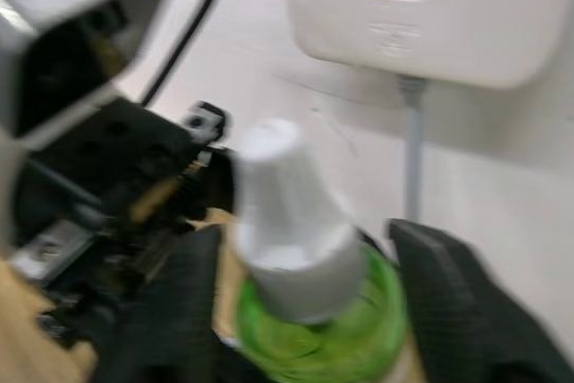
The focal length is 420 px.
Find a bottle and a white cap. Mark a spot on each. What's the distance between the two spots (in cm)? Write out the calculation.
Bottle: at (321, 320), depth: about 10.1 cm
White cap: at (298, 246), depth: about 9.3 cm
Offset across the image: about 2.0 cm
Depth offset = 10.1 - 9.3 = 0.8 cm
Straight-line distance = sqrt(offset across the image^2 + depth offset^2) = sqrt(2.0^2 + 0.8^2) = 2.2 cm
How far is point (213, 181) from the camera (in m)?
0.143
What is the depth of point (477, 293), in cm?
6.9
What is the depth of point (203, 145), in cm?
12.9
